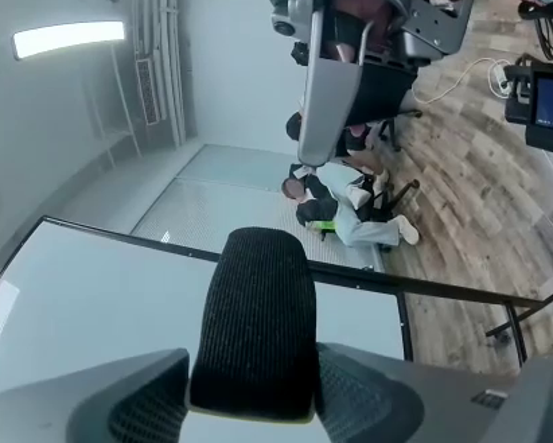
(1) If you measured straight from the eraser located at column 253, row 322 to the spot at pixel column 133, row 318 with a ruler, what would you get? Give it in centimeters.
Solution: Roughly 27.0 centimeters in a straight line.
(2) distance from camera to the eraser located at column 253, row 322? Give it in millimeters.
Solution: The eraser located at column 253, row 322 sits about 98 millimeters away.
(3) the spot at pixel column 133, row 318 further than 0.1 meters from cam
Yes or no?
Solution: Yes.
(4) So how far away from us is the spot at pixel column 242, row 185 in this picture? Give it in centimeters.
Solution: That's 240.7 centimeters.
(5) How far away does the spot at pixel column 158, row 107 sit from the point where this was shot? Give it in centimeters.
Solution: Around 248.0 centimeters.
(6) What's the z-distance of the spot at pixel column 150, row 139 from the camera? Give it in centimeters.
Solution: I'd say 285.8 centimeters.
